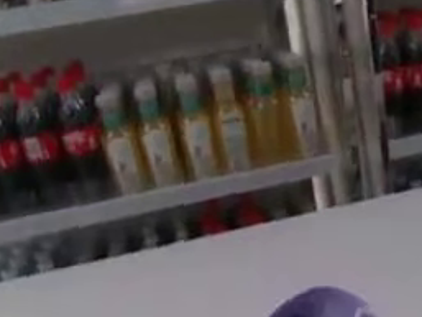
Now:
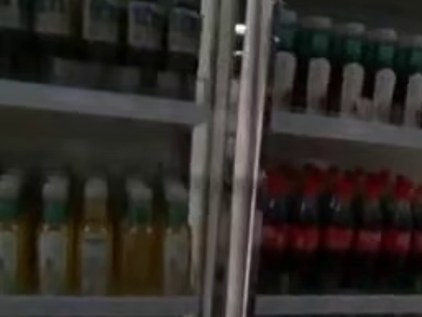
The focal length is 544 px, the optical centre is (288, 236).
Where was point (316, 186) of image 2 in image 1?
[420, 21]
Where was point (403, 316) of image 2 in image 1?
out of view
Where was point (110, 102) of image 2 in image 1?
out of view
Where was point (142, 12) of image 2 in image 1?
out of view
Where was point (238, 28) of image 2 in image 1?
out of view
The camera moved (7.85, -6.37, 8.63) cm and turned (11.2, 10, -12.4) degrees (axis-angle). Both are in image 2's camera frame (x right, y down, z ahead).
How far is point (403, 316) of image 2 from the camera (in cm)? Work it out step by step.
Same point in image 1: out of view, so can't triangulate
Depth by eye ~ 147.1 cm
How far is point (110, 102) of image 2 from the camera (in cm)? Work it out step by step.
Same point in image 1: out of view, so can't triangulate
Depth by eye ~ 92.5 cm
